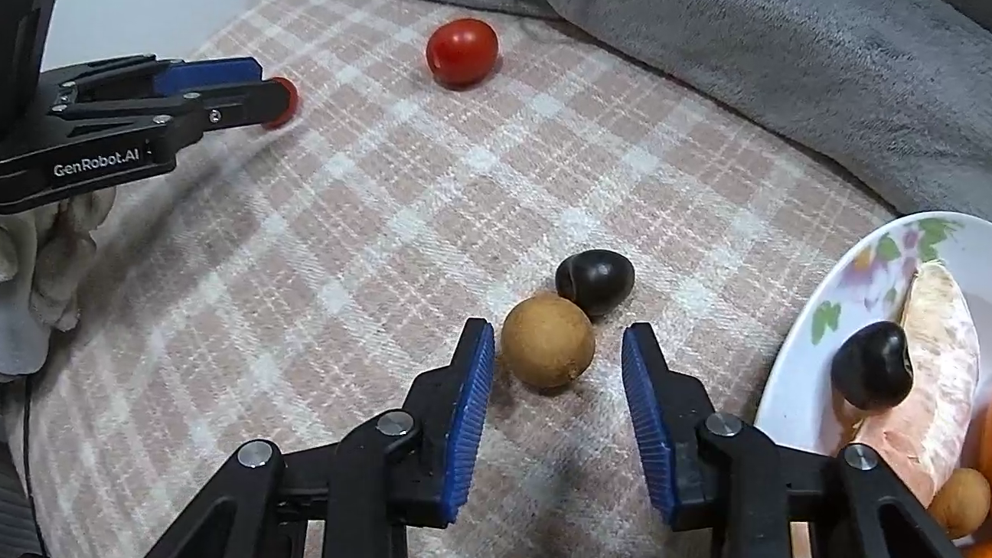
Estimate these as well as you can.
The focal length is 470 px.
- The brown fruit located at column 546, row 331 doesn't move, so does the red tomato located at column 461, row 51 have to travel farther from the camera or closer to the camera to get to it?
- closer
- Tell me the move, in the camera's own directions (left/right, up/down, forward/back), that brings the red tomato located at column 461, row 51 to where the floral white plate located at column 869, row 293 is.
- 0.138 metres right, then 0.096 metres down, then 0.075 metres back
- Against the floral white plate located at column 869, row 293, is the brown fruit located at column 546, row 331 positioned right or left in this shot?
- left
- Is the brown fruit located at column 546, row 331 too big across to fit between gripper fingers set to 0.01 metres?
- yes
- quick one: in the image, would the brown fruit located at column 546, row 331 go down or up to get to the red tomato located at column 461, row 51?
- up
